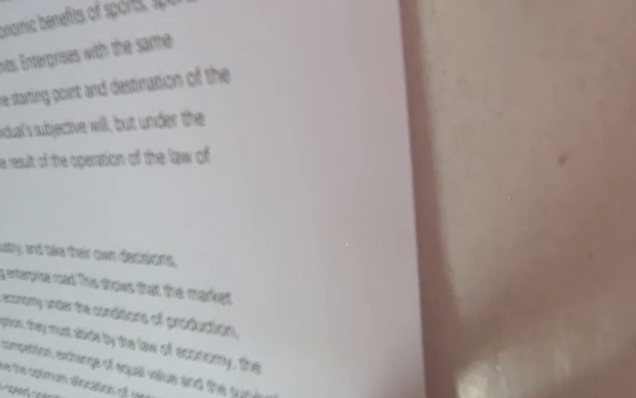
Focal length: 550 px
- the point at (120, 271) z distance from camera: 12.1 centimeters
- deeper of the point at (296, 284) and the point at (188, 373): the point at (188, 373)
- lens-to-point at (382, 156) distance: 8.3 centimeters
